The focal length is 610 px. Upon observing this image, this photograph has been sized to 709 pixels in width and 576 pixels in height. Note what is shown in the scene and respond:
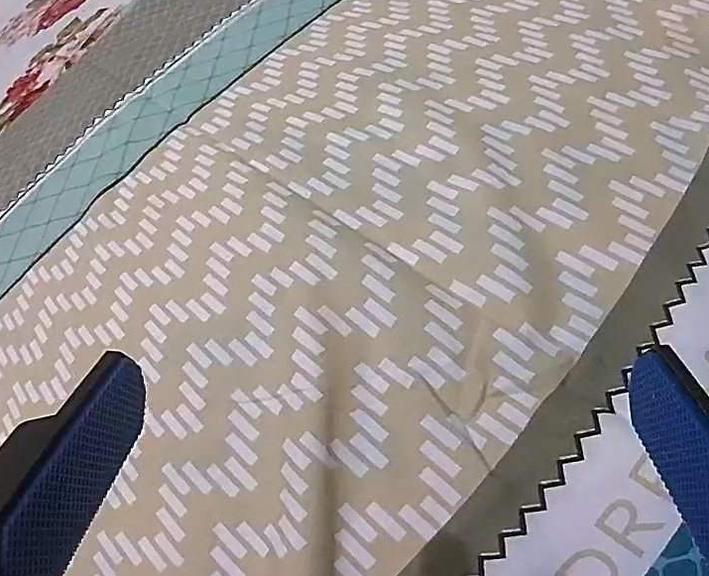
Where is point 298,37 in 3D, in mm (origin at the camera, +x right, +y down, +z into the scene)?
(-39, -168, 387)

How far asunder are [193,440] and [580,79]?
24.6 centimetres

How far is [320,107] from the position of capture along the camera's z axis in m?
0.33

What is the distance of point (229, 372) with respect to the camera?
24.6 cm

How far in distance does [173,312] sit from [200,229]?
0.162 ft

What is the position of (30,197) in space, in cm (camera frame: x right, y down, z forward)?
(-23.1, -5.6, 38.7)

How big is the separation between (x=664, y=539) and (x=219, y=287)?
0.685 ft

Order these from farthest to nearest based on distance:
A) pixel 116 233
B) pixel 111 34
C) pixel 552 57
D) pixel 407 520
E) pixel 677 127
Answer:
pixel 111 34
pixel 116 233
pixel 552 57
pixel 677 127
pixel 407 520

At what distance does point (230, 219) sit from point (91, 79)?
28.3cm

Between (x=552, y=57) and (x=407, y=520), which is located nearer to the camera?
(x=407, y=520)

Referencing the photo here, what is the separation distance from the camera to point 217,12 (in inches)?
18.30

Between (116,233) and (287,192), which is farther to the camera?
(116,233)

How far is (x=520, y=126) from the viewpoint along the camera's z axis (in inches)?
10.71

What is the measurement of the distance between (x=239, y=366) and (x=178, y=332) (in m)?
0.04

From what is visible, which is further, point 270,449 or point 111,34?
point 111,34

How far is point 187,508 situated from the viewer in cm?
21.7

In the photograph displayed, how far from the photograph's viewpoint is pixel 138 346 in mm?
270

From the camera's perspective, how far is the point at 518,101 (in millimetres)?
282

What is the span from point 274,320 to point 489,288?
0.293 ft

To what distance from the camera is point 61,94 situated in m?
0.49

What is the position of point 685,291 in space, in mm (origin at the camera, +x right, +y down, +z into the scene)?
(121, 5, 201)

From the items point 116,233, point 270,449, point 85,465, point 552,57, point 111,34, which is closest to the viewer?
point 85,465

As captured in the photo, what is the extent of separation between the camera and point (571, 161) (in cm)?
25.2
